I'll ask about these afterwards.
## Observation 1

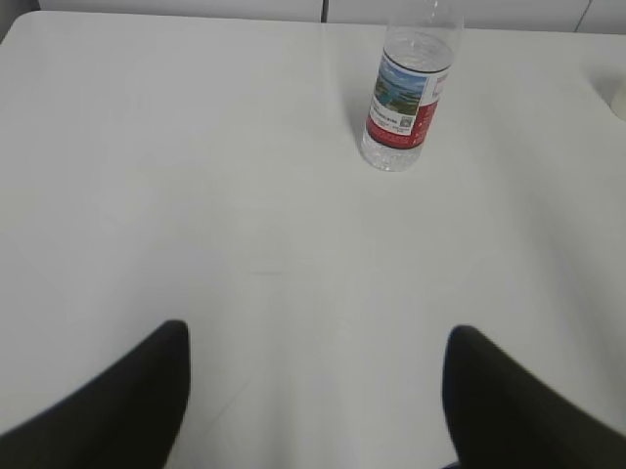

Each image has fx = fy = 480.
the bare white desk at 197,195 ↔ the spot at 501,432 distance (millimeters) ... 381
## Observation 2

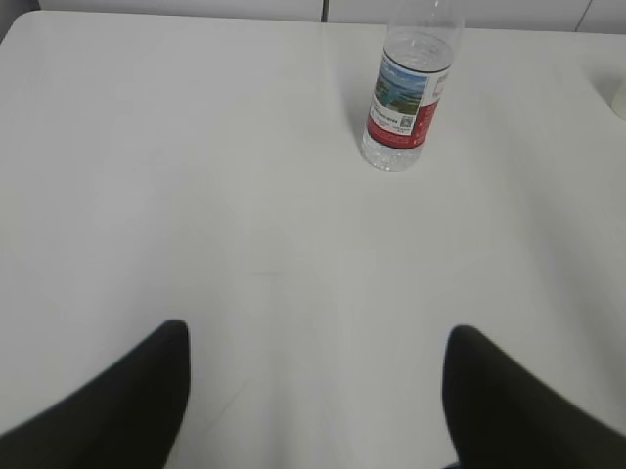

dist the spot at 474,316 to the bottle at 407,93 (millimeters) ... 194
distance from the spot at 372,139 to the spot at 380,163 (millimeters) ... 27
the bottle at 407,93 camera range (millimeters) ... 416
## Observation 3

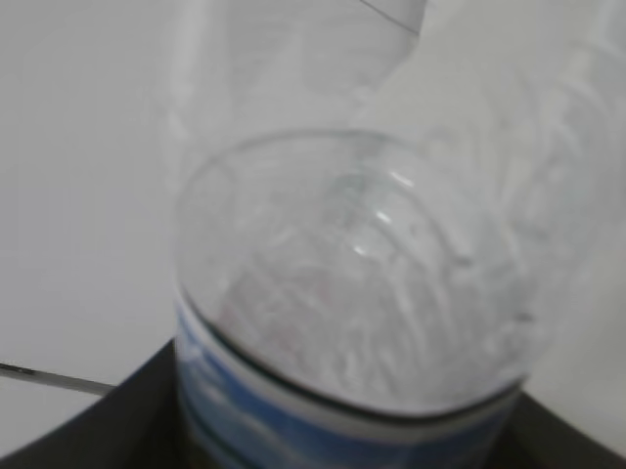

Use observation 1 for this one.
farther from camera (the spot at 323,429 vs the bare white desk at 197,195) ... bare white desk at 197,195
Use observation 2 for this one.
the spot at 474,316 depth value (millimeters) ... 384
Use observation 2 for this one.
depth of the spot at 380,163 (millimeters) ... 481
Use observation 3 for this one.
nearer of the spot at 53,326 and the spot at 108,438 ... spot at 108,438
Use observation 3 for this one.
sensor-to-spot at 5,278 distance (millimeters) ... 319
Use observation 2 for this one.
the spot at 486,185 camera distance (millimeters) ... 486
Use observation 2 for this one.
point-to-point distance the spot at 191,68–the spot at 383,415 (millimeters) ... 438
